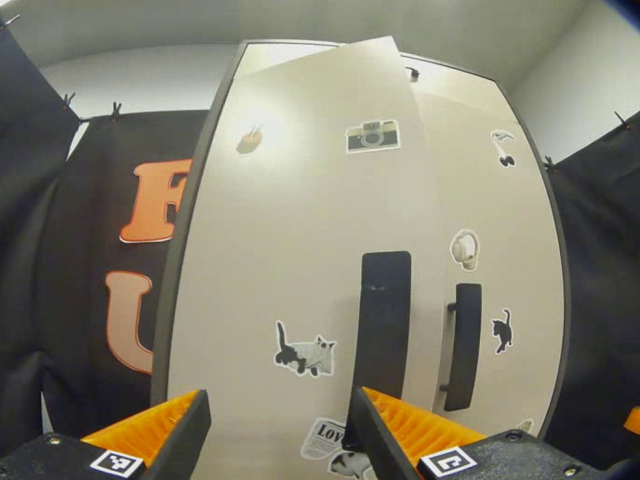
Looking through the camera, pixel (x=288, y=142) is about 33.6 cm away.
Of pixel (x=283, y=169) and pixel (x=68, y=204), the one sitting further away is pixel (x=68, y=204).
Straight-line distance, pixel (x=87, y=164) to pixel (x=215, y=233): 100.2 cm.
Relative to the camera, pixel (x=100, y=259) sits at a depth of 78.6 cm.
Pixel (x=87, y=164) appears at a camera distance of 85.9 cm.
The z-distance from the camera to pixel (x=215, y=233) is 31.3 cm.
From pixel (x=283, y=169) to pixel (x=100, y=259) it is 83.8 cm.
